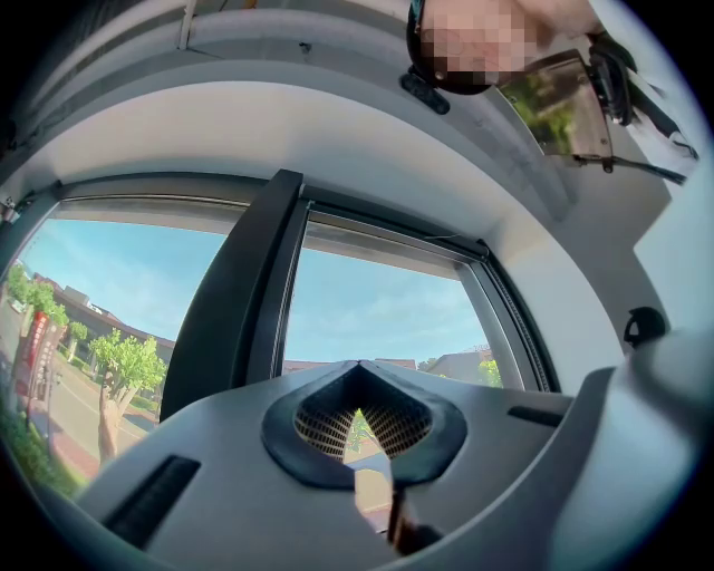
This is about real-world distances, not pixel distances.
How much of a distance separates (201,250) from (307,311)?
1.251ft

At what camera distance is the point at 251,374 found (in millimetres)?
163

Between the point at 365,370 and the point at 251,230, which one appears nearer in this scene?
the point at 365,370

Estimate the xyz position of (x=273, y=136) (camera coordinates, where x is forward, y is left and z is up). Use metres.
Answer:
(0.355, 0.233, 0.411)

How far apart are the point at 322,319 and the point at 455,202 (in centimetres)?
64.5

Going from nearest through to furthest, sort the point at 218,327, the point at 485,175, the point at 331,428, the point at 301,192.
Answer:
the point at 331,428
the point at 218,327
the point at 301,192
the point at 485,175

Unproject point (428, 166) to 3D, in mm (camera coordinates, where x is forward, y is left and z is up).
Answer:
(459, -234, 377)

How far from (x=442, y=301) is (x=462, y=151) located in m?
0.578

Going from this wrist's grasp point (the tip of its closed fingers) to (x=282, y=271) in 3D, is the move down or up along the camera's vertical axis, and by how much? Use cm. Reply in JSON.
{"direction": "up", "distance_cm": 7.2}

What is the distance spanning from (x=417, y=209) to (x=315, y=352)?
60.7cm

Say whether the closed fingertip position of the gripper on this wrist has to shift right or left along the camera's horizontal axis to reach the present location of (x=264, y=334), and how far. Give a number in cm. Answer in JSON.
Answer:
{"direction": "left", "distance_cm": 12.6}

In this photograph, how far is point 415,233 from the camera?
0.525 metres

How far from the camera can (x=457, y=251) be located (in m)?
0.597

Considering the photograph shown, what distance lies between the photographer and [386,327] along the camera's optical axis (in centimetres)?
53.1

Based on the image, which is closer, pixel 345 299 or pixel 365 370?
pixel 365 370

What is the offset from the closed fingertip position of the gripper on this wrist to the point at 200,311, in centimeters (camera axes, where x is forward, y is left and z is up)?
(4.3, 18.9, 2.0)

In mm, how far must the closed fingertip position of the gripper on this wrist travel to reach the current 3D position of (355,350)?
382

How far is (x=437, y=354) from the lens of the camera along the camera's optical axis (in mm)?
564

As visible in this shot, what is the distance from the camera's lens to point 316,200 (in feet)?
1.389

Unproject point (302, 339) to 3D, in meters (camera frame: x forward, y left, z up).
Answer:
(0.428, 0.145, -0.153)

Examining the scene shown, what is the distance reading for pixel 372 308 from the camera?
1.763 feet

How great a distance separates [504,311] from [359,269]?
1.974 feet

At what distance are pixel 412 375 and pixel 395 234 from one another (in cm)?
55.0

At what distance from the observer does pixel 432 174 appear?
481 mm

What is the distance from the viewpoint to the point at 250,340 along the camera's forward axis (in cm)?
18.1

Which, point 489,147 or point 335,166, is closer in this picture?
point 335,166

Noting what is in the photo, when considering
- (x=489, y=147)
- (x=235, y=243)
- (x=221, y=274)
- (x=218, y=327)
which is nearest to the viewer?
(x=218, y=327)
